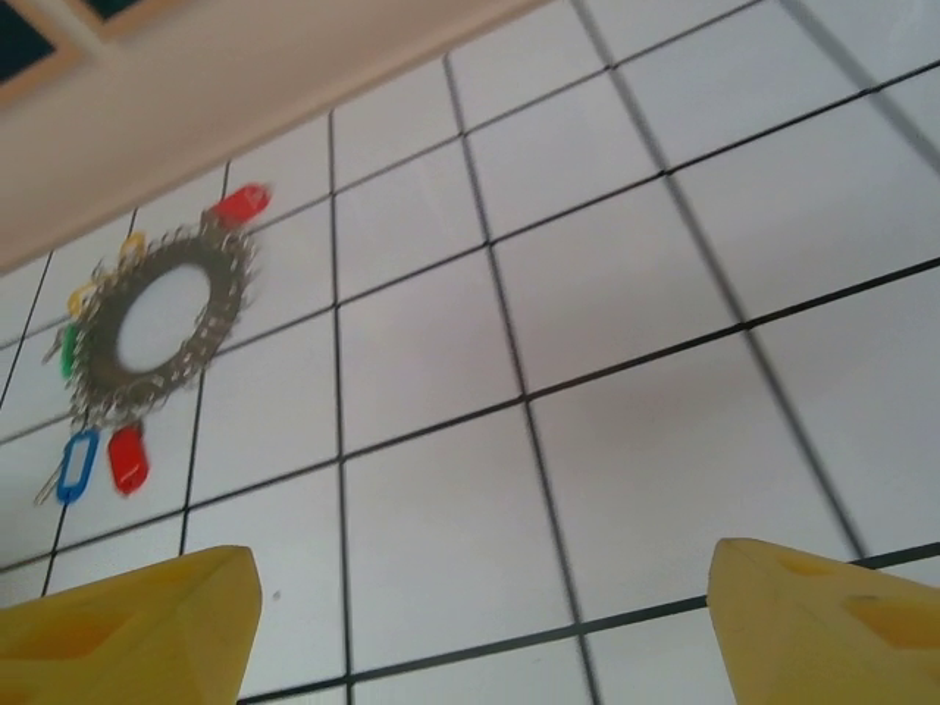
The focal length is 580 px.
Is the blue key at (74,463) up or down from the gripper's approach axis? Down.
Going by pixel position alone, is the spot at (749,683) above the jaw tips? No.
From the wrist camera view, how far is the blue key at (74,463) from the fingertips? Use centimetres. 38.2 centimeters.
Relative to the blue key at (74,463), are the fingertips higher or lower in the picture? Lower.
